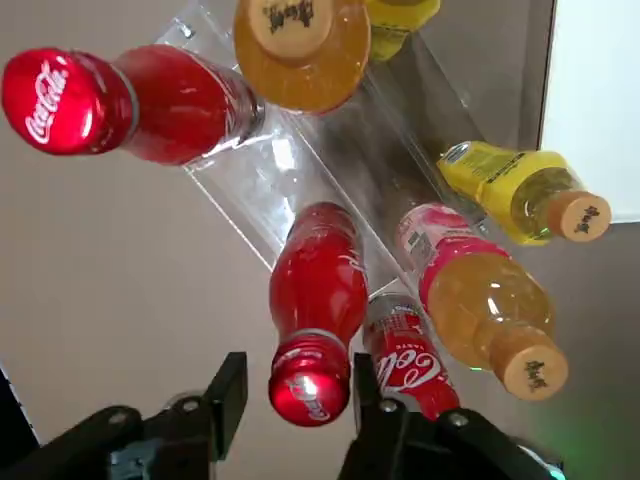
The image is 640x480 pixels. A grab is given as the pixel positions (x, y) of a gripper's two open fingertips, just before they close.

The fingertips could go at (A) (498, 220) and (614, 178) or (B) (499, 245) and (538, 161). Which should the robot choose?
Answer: A

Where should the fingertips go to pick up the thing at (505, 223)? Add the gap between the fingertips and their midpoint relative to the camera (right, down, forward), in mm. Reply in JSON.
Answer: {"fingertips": [[521, 252], [572, 158]], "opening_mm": 67, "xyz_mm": [147, -25, 253]}

